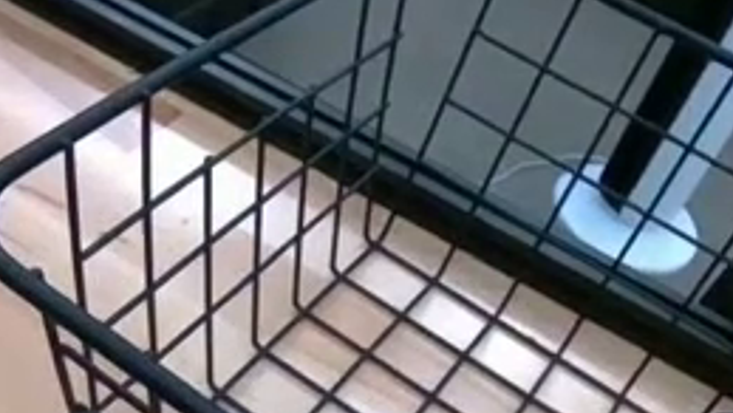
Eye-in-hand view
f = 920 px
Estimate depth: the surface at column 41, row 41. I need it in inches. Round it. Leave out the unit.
17

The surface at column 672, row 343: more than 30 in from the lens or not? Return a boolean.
false

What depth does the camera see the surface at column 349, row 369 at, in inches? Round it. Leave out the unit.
13

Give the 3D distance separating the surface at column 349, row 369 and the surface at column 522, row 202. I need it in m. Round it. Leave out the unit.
1.48

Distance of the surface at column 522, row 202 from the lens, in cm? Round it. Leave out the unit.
178

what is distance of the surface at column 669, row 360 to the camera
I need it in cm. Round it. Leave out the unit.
36

